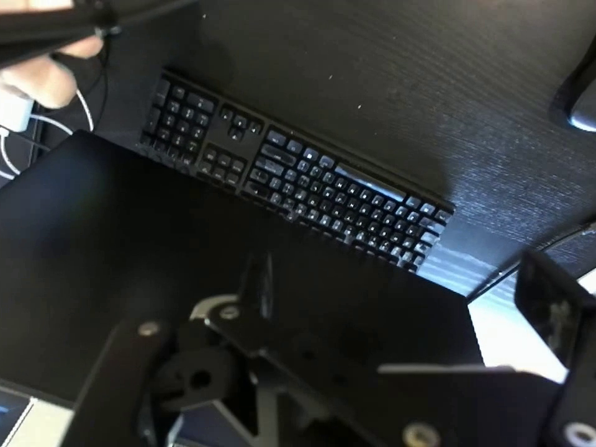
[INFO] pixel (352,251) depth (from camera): 595mm
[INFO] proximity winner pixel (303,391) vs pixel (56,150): pixel (303,391)
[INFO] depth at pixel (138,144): 615mm
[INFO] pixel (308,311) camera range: 468mm
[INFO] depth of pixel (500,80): 568mm
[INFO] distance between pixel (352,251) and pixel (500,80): 286mm
